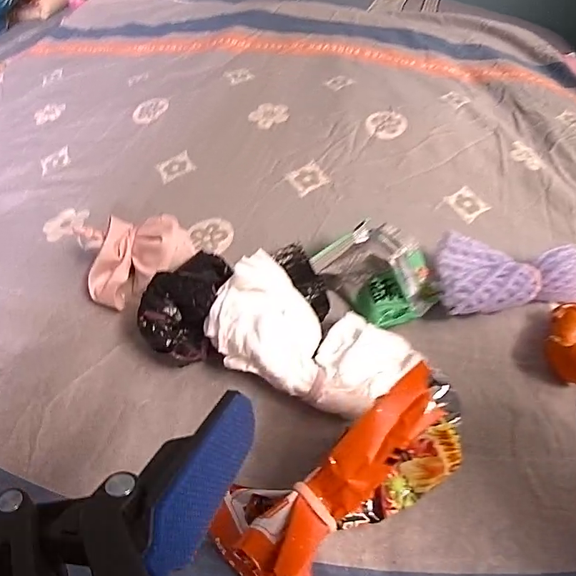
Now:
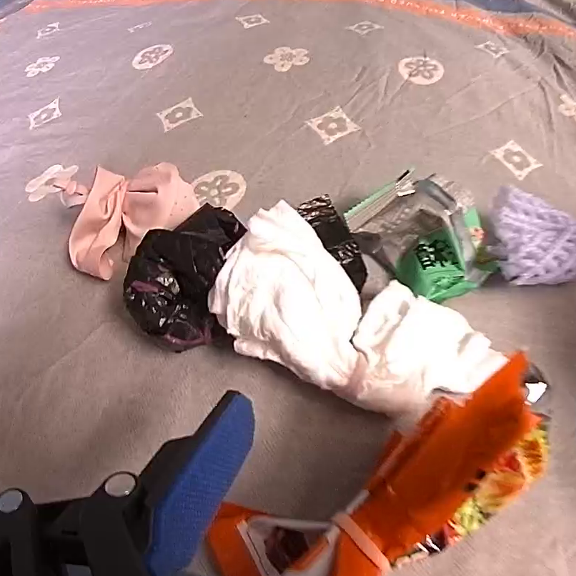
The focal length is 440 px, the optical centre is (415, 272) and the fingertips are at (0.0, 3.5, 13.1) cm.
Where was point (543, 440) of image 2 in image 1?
[452, 431]
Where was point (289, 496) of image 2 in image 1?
[264, 476]
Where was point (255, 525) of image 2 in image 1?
[237, 496]
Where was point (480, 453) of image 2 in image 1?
[395, 436]
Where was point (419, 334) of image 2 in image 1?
[368, 353]
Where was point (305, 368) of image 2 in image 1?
[277, 378]
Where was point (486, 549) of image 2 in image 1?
[418, 523]
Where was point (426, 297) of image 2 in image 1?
[376, 325]
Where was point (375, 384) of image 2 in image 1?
[331, 392]
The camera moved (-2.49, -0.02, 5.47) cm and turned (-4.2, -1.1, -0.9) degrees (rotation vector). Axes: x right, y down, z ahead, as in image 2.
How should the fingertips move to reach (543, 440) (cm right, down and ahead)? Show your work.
Match in image 1: (452, 431)
Lens distortion: too large to triangulate
Depth by eye ≈ 14.2 cm
Right of the camera ≈ 4.5 cm
Down from the camera ≈ 5.9 cm
From the fingertips = (right, down, depth) - fingertips = (4.5, 5.9, 14.2) - (0.0, 3.5, 13.1) = (4.5, 2.4, 1.1) cm
Between the fingers? no
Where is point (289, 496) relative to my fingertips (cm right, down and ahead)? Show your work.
Match in image 1: (264, 476)
Lens distortion: significant, but it mostly cancels in the depth
Without the rotation = (264, 476) rotated by (4.2, 1.1, 0.9) degrees = (275, 435)
Disparity in y = 435 - 496 = -61 px
Pixels from centre = 435 - 272 = 163 px
Depth = (focal length · move down - pixels from centre · move ahead) / disparity = (440 · (-0.02) - 163 · 5.47) / (-61) = (-8.8 - 891.61) / (-61) = -900.41 / (-61) = 14.8 cm
Right of the camera ≈ -4.8 cm
Down from the camera ≈ 8.6 cm
From the fingertips = (right, down, depth) - fingertips = (-4.8, 8.6, 14.8) - (0.0, 3.5, 13.1) = (-4.8, 5.1, 1.7) cm
Between the fingers? no
